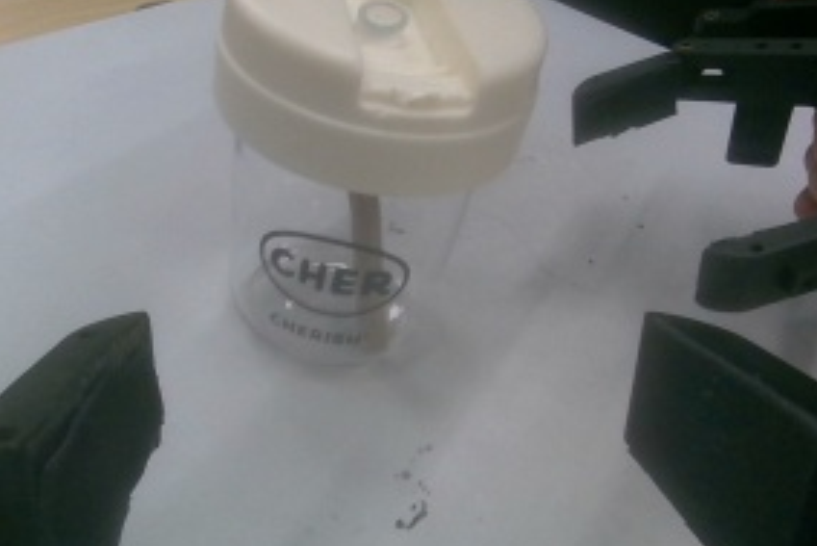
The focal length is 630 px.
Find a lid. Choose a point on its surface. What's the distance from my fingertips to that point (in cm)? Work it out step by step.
Where the fingertips would meet: at (385, 351), depth ≈ 11.4 cm
Lid: at (379, 62), depth ≈ 13.5 cm
Ahead = object depth - fingertip depth = 13.5 - 11.4 = 2.1 cm
Right of the fingertips ≈ 0.1 cm
Down from the fingertips ≈ -6.1 cm
Distance = sqrt(ahead^2 + right^2 + down^2) = sqrt(2.1^2 + 0.1^2 + (-6.1)^2) = 6.5 cm
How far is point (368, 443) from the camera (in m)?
0.202
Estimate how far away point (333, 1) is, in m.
0.141
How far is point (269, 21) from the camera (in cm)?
13.2
